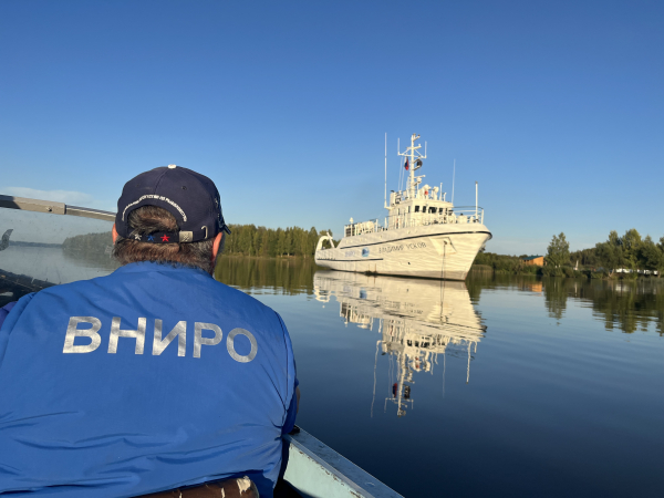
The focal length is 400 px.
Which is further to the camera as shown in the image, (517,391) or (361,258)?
(361,258)

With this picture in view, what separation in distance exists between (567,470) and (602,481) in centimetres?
22

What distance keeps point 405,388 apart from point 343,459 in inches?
120

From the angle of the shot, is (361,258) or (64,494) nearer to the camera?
(64,494)

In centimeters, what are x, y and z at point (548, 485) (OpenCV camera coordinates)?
(149, 163, 278)

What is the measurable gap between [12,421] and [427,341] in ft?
22.2

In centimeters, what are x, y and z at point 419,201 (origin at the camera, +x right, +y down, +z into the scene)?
(663, -354, 3031)

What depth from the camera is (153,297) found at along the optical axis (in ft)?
4.13

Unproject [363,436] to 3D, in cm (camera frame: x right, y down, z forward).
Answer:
(27, 160, 343)

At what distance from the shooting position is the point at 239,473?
128 cm

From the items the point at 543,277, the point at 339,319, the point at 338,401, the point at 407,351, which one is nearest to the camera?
the point at 338,401

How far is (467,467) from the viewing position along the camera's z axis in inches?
117

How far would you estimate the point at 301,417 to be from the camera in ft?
12.7

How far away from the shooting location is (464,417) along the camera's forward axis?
393 cm

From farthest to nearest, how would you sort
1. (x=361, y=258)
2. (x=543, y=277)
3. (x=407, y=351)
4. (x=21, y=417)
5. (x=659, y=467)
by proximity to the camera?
(x=543, y=277), (x=361, y=258), (x=407, y=351), (x=659, y=467), (x=21, y=417)

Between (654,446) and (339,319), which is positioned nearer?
(654,446)

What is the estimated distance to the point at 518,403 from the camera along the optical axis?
14.6 ft

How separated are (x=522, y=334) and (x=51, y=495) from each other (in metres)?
9.13

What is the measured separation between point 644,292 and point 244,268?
2945 cm

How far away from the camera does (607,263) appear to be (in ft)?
210

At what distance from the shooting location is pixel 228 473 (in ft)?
4.06

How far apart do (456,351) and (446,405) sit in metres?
2.61

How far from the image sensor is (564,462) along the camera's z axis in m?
3.12
